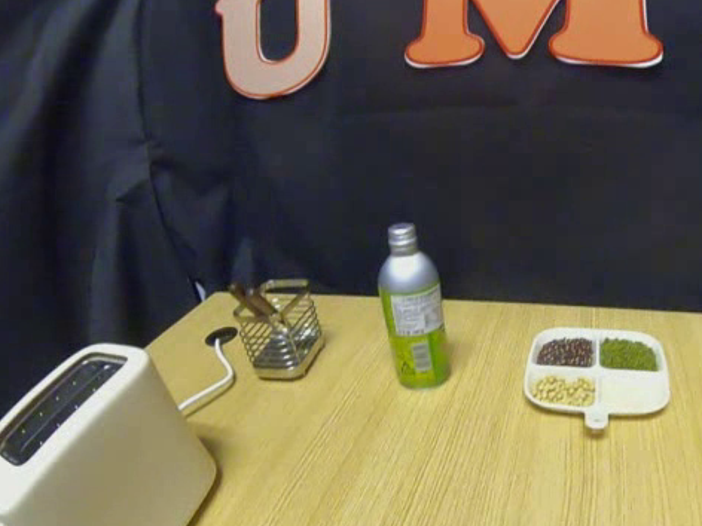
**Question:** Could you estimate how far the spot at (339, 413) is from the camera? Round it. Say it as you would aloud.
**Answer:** fifty-three centimetres

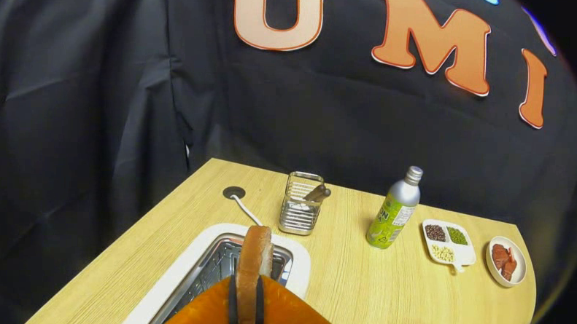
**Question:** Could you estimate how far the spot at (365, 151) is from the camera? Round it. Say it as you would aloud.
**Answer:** seventy-two centimetres

